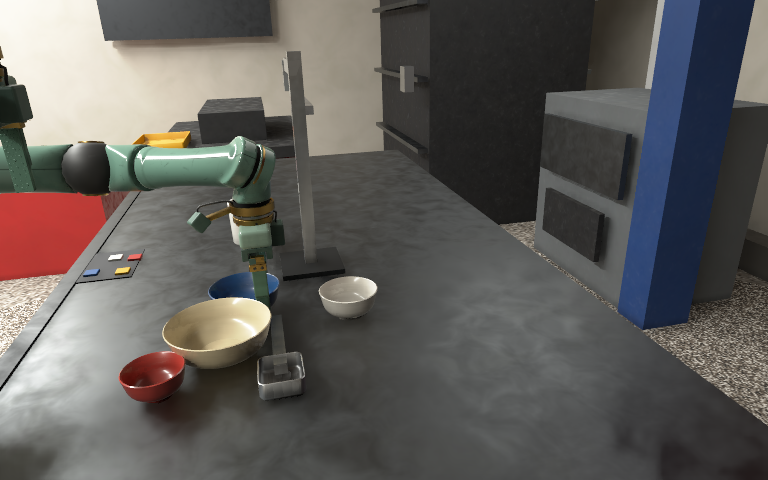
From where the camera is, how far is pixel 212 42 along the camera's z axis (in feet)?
15.54

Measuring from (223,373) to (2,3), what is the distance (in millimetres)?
5043

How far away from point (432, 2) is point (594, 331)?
2.77 meters

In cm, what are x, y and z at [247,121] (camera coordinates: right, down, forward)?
(-64.0, -55.6, 245.9)

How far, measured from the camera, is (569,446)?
0.58 metres

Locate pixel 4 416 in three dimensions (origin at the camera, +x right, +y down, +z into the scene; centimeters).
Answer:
(-47.6, 22.1, 65.7)

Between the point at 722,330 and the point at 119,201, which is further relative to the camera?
the point at 119,201

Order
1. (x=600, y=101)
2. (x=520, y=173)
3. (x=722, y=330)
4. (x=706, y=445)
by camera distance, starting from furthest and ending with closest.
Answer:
(x=520, y=173) > (x=600, y=101) > (x=722, y=330) > (x=706, y=445)

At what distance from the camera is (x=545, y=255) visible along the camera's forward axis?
10.492ft

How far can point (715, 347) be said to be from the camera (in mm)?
2240

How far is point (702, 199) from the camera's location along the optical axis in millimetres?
2202

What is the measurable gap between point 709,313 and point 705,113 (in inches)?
39.49

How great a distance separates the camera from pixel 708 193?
2.20 metres

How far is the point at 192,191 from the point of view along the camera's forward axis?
1613 millimetres

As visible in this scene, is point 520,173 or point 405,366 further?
point 520,173

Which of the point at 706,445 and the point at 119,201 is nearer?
the point at 706,445

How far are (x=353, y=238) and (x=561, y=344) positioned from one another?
22.20 inches

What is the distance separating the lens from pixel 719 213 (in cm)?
243.1

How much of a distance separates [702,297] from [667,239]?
0.59 m

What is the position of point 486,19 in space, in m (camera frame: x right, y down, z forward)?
(0.627, -1.349, 3.208)

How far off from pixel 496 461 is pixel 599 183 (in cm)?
220.2

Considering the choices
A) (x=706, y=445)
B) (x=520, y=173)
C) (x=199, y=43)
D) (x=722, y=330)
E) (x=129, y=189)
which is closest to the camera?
(x=706, y=445)

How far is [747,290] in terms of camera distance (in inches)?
106.77
